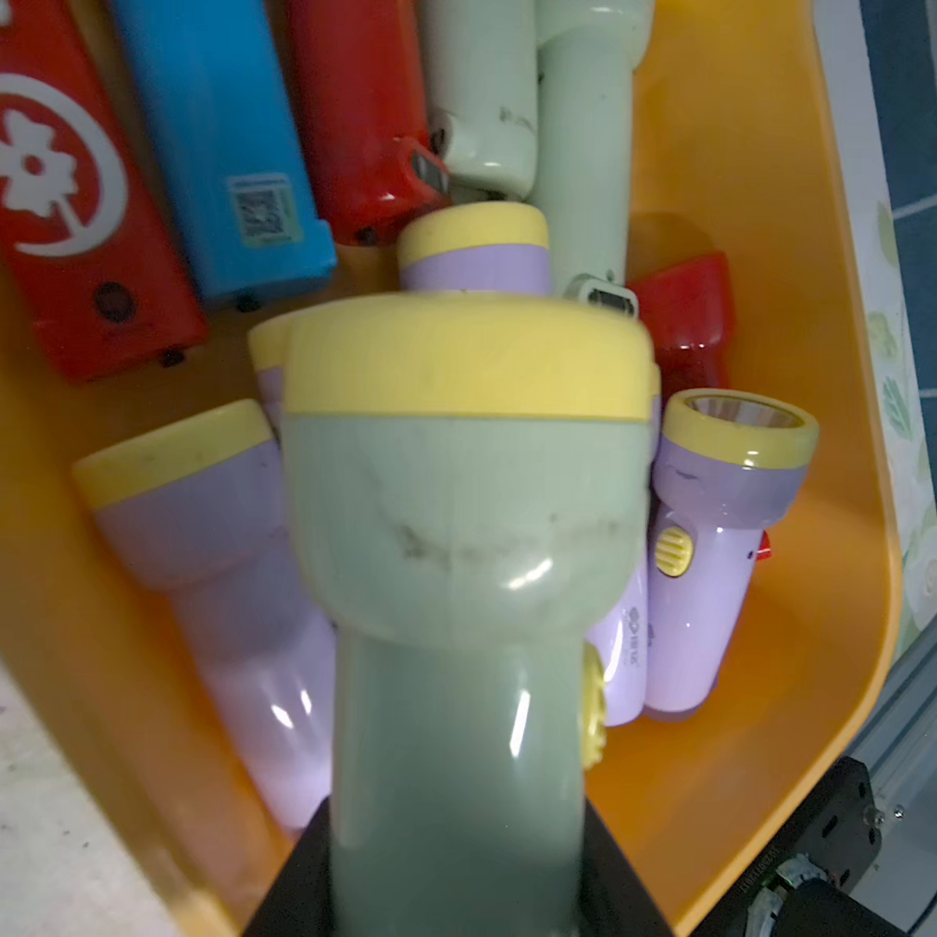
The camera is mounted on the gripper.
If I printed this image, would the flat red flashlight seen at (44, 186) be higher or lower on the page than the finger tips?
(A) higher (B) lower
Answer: (A) higher
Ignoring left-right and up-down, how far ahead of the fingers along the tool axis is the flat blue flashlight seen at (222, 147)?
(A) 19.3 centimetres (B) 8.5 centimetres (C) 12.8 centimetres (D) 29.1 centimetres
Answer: (B) 8.5 centimetres
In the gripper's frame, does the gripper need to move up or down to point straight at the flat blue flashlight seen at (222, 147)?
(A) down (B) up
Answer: (B) up
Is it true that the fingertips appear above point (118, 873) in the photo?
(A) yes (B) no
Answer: (A) yes
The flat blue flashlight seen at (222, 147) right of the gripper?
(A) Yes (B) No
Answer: (B) No
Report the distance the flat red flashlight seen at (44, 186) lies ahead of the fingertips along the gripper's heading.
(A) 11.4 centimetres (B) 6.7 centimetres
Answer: (B) 6.7 centimetres
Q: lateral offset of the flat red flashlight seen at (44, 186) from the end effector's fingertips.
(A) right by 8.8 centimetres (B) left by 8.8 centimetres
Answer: (B) left by 8.8 centimetres
